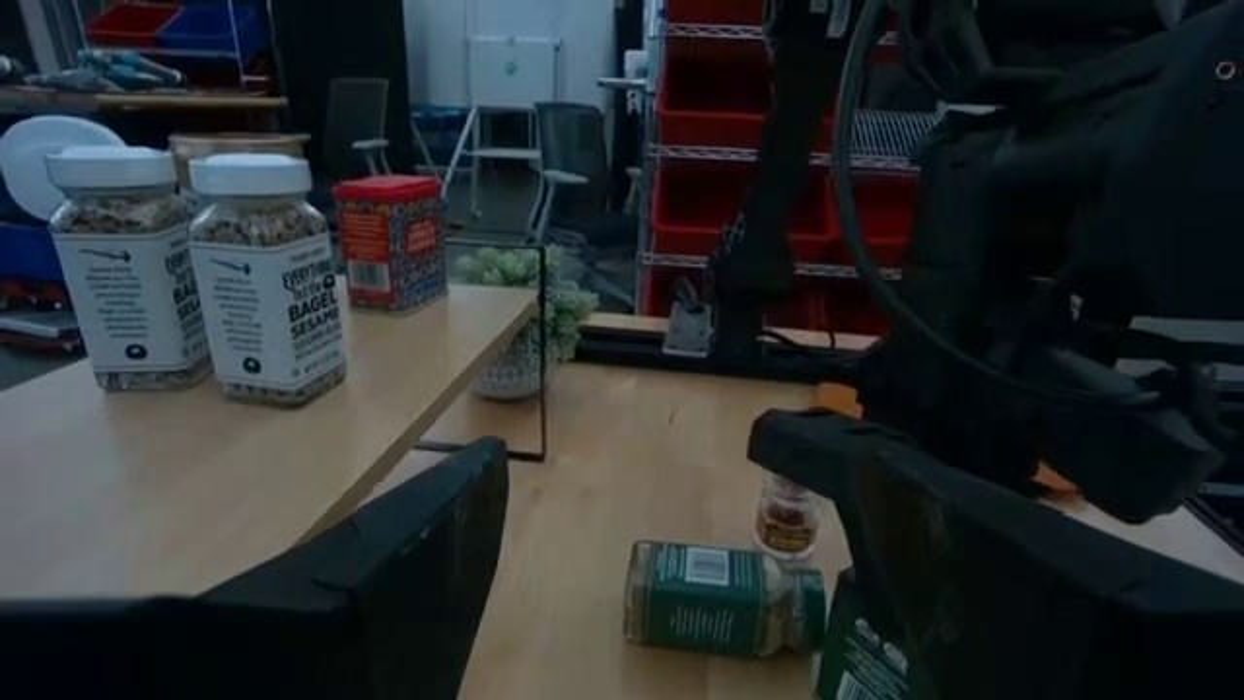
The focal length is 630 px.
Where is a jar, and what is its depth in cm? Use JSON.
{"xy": [261, 245], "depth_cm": 25.7}
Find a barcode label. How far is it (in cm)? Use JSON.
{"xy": [706, 560], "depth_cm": 35.3}
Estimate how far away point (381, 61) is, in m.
3.738
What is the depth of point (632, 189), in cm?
345.9
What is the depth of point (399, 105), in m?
3.737
